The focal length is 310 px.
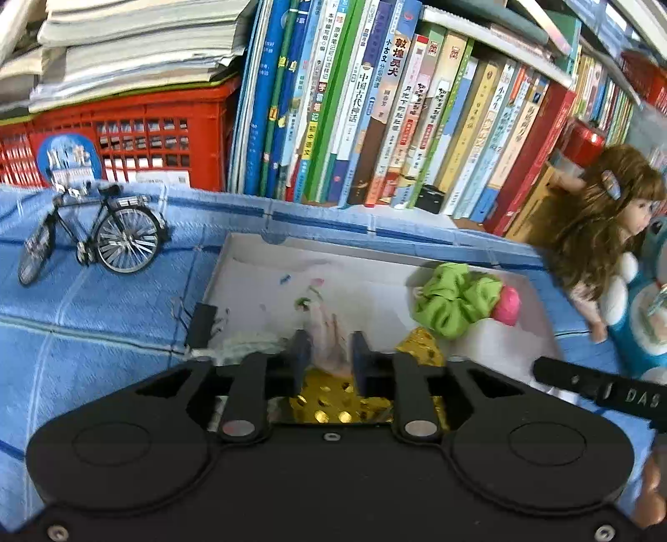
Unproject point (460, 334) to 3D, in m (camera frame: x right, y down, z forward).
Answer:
(0.098, 0.055, 0.218)

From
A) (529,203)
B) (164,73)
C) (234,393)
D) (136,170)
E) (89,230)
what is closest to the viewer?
(234,393)

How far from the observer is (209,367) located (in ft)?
0.283

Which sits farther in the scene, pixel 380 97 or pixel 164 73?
pixel 380 97

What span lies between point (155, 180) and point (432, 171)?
0.314 meters

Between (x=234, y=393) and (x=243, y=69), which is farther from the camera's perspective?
(x=243, y=69)

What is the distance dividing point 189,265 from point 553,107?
16.62 inches

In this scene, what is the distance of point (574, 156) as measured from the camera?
29.8 centimetres

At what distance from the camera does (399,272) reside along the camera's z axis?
0.854 feet

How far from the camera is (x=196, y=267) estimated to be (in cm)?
24.7

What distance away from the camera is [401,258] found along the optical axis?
27.2cm

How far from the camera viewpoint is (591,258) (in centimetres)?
29.0

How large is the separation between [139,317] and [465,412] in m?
0.223

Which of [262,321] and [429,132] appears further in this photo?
[429,132]

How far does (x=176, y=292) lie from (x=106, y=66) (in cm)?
20.1

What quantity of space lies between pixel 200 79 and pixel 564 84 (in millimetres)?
375

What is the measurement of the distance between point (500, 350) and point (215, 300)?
0.201 meters

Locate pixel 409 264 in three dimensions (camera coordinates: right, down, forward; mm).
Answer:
(68, 2, 267)

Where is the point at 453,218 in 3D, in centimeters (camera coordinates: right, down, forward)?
(16.9, -6.0, 40.4)

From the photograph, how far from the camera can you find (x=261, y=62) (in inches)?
8.63

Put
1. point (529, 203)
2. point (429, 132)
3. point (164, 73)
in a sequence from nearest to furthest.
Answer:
point (164, 73) → point (429, 132) → point (529, 203)

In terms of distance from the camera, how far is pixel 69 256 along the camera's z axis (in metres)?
0.217

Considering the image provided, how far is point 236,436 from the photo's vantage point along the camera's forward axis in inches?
2.20
